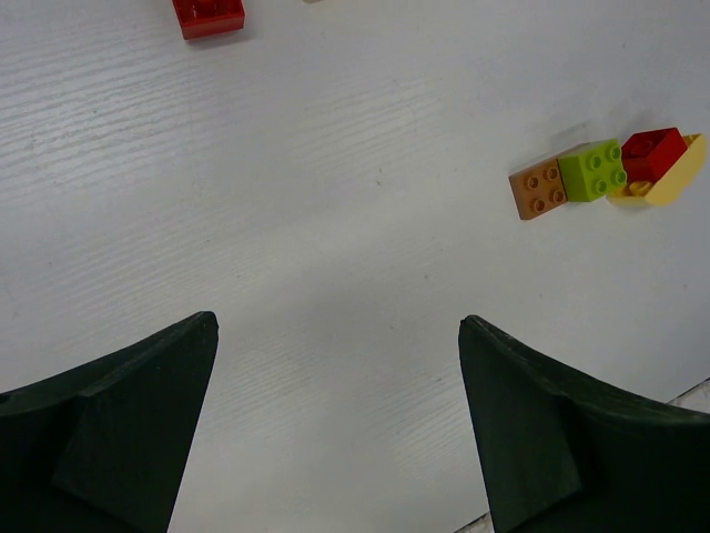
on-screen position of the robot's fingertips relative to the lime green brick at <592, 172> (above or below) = below
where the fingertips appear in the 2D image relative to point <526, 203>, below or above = below
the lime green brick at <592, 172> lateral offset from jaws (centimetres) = 15.8 to the right
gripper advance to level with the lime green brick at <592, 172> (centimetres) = 14.1
